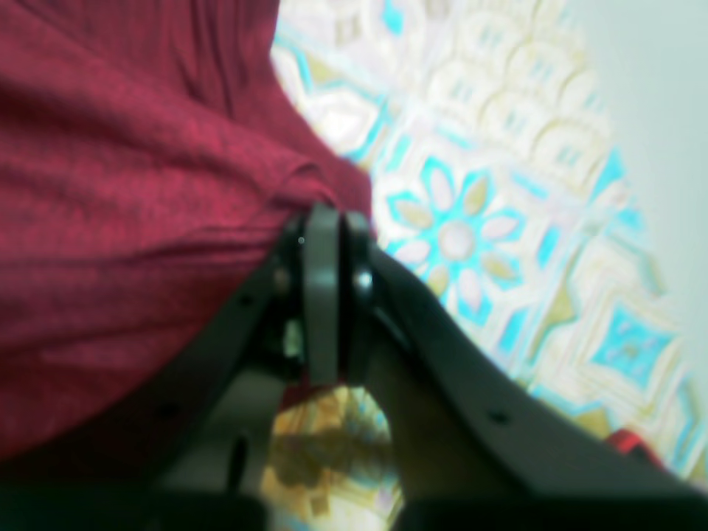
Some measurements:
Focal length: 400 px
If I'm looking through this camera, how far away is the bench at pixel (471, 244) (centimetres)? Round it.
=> 19 centimetres
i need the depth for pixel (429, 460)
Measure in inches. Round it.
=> 3 inches
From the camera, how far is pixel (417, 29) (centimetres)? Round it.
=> 19 centimetres
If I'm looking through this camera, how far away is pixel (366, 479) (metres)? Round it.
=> 0.17 metres
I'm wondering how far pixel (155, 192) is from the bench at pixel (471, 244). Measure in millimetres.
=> 136 millimetres
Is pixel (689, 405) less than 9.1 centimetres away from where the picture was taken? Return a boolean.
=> false
